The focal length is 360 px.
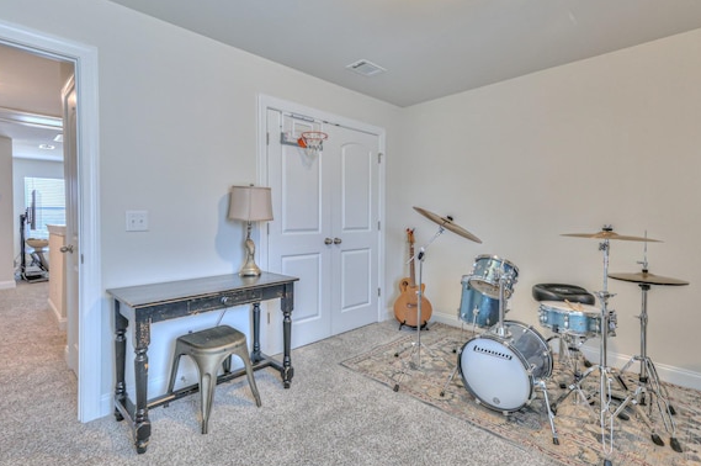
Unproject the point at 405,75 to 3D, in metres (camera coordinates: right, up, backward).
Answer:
(0.50, 1.43, -3.25)

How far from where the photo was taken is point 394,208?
4.23m

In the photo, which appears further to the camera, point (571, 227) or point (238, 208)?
point (571, 227)

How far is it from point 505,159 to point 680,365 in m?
2.05

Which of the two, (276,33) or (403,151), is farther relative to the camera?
(403,151)

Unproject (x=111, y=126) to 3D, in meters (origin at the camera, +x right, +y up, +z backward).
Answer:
(-1.44, 0.64, -2.12)

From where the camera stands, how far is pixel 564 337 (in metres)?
2.22

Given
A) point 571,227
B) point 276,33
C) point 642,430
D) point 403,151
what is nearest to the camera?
point 642,430

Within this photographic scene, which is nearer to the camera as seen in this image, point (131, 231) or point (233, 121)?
point (131, 231)

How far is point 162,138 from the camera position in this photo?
2.33 metres

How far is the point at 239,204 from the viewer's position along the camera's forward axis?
249cm

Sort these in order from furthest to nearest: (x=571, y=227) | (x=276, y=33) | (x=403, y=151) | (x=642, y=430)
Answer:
(x=403, y=151)
(x=571, y=227)
(x=276, y=33)
(x=642, y=430)

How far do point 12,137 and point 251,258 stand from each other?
18.4 ft

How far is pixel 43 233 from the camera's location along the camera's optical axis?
7911mm

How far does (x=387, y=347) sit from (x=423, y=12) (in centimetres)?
264

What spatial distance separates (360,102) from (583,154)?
2.10 meters

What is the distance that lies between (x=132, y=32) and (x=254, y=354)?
2.35m

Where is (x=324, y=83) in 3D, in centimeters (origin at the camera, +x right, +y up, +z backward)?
(-25, 142, -337)

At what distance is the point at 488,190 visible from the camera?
358cm

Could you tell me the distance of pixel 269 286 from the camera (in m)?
2.39

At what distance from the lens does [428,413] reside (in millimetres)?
2201

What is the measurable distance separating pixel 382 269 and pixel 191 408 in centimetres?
239

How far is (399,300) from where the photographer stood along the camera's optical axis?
387 centimetres
